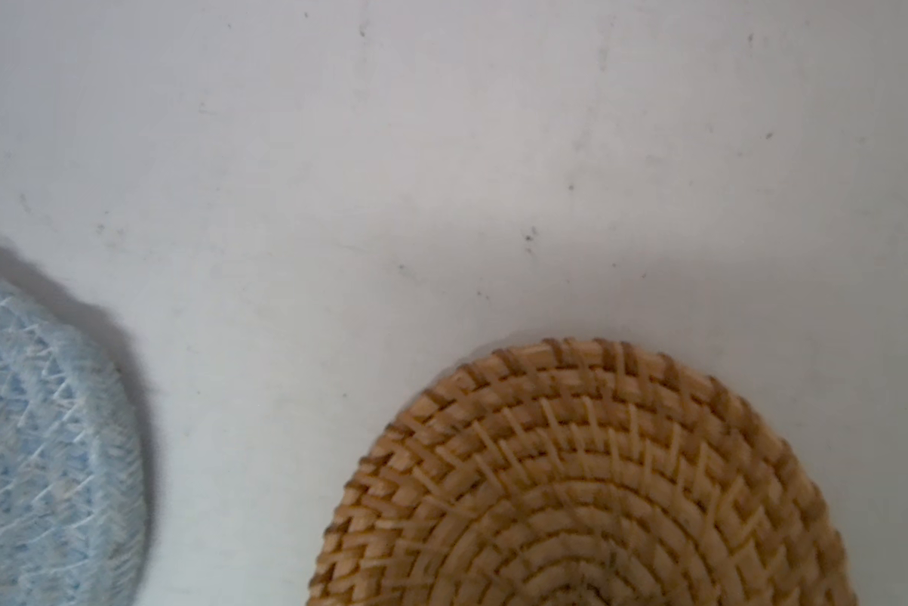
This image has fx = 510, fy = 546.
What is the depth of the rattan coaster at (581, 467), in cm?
9.6
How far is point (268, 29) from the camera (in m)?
0.105
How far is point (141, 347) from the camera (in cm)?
10.3
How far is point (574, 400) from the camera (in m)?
0.096
